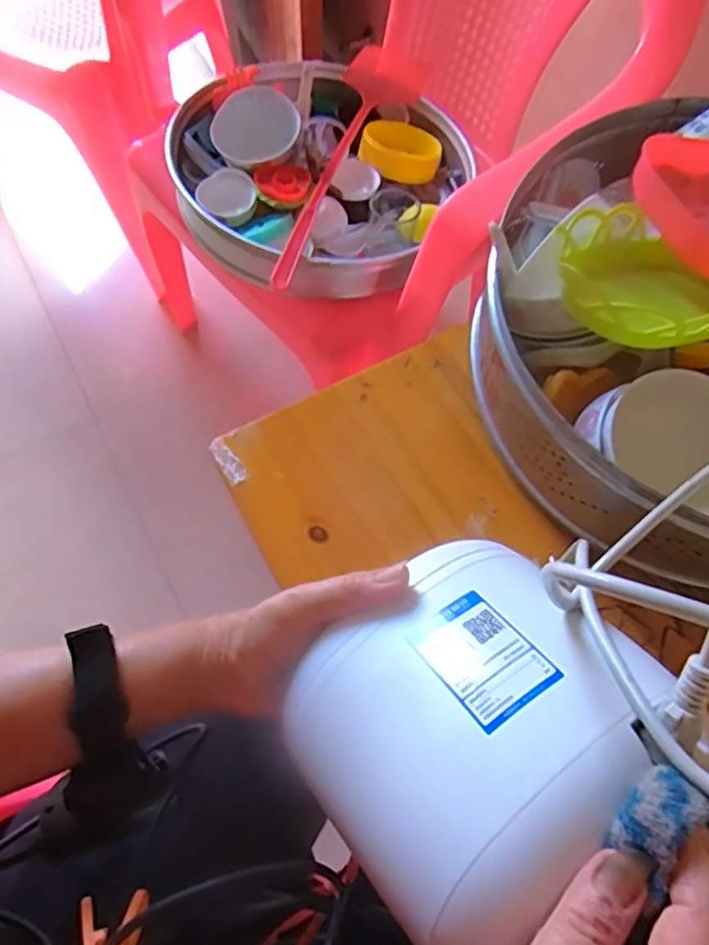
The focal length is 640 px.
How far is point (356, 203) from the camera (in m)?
0.705
